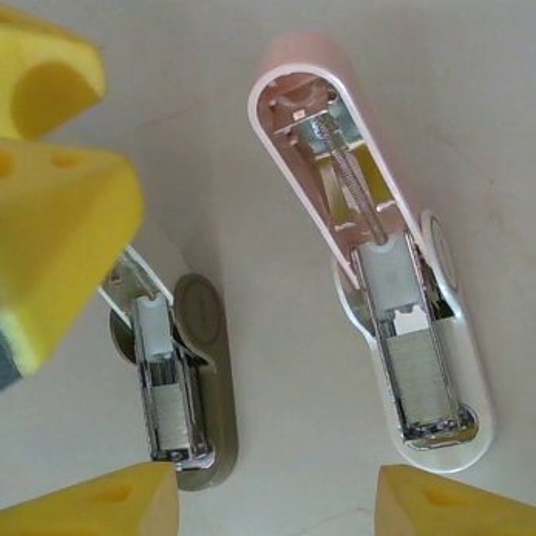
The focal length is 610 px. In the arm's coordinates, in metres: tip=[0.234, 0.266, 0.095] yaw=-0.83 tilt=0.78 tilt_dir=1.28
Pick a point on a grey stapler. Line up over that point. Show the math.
Grey stapler: at (195, 385)
Spot straight below the gripper: (402, 452)
Offset right in the picture ≈ -0.063 m
Offset up in the picture ≈ 0.017 m
Picture right, in the arm's axes = (cos(yaw), sin(yaw)) = (cos(-0.83), sin(-0.83)) = (0.675, -0.738)
Picture up, in the arm's axes = (-sin(yaw), cos(yaw)) = (0.738, 0.675)
Move = offset right · picture right + offset up · picture up = -0.063 · (0.675, -0.738) + 0.017 · (0.738, 0.675) = (-0.030, 0.058) m
New position = tip + move = (0.234, 0.266) + (-0.030, 0.058) = (0.204, 0.324) m
Distance to move = √((-0.030)² + 0.058²) = 0.065 m
Lined up before the move (within 0.02 m)? 0.065 ≥ 0.02, so no
